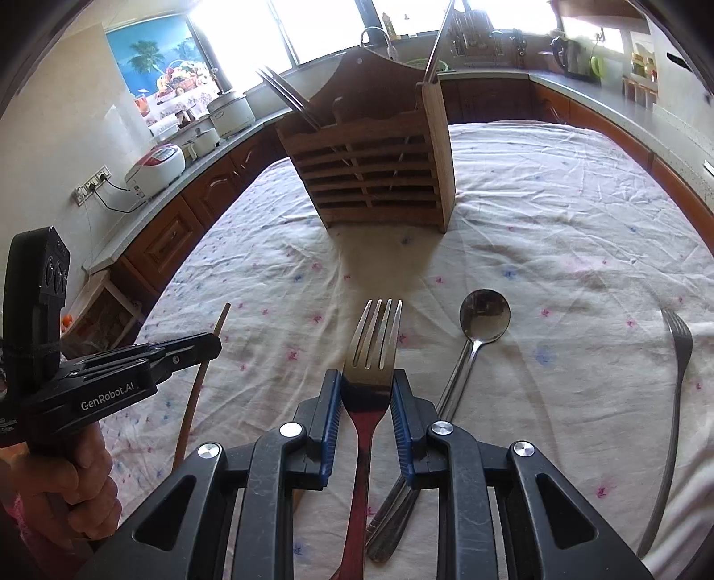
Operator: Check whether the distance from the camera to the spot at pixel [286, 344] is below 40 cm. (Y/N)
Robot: Y
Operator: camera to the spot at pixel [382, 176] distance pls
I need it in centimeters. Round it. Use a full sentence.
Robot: The spot at pixel [382, 176] has a depth from the camera of 23 cm.
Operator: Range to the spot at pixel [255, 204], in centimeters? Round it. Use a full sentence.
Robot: The spot at pixel [255, 204] has a depth from the camera of 45 cm.
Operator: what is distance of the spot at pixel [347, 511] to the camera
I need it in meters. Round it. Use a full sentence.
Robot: The depth of the spot at pixel [347, 511] is 0.13 m.
